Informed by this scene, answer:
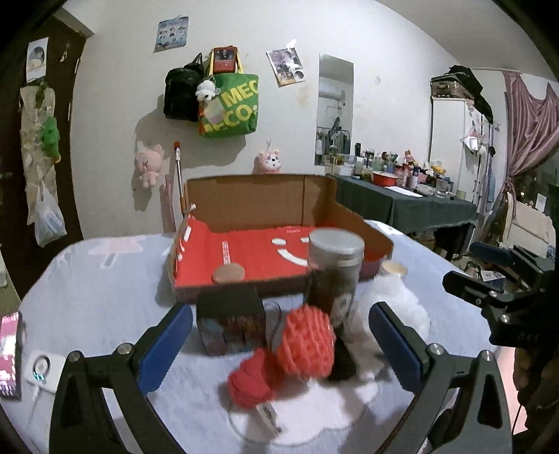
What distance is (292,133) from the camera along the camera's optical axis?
1281mm

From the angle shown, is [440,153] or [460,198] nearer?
[460,198]

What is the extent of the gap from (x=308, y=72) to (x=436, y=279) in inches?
56.73

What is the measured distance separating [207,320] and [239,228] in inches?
14.01

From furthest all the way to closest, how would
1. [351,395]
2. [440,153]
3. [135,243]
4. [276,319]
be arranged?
[440,153] > [135,243] > [276,319] > [351,395]

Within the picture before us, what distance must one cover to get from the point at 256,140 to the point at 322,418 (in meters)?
1.37

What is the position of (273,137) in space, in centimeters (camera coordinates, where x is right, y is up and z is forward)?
(-4.3, 67.0, 125.8)

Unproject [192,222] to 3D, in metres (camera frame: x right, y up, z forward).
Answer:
(-0.197, 0.045, 0.455)

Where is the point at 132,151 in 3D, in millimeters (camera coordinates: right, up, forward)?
(-919, 570, 1013)

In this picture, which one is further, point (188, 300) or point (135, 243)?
point (135, 243)

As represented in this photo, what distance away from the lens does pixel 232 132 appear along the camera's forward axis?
104.9 cm

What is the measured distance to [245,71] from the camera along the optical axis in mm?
1003

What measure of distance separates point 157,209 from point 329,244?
4.432ft

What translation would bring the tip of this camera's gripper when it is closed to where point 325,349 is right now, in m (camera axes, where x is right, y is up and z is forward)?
(0.037, -0.052, 0.024)

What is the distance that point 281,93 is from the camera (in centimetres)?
113.4

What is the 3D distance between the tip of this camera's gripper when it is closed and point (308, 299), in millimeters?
101

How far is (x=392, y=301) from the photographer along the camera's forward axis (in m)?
0.18

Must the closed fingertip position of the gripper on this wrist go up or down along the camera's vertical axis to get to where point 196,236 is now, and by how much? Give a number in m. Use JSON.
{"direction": "up", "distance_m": 0.048}

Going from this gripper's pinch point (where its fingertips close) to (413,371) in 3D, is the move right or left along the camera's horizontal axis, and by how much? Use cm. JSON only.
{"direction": "right", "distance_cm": 5.0}

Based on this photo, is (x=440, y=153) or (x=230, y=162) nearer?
(x=230, y=162)

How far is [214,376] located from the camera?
7.25 inches

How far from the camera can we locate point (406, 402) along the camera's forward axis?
0.15 m

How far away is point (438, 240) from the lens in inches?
59.25

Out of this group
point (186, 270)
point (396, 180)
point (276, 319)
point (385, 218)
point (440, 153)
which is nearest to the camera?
point (276, 319)

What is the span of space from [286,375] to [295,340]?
2.79 inches

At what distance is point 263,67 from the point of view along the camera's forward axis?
1019 millimetres

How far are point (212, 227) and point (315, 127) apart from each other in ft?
3.83
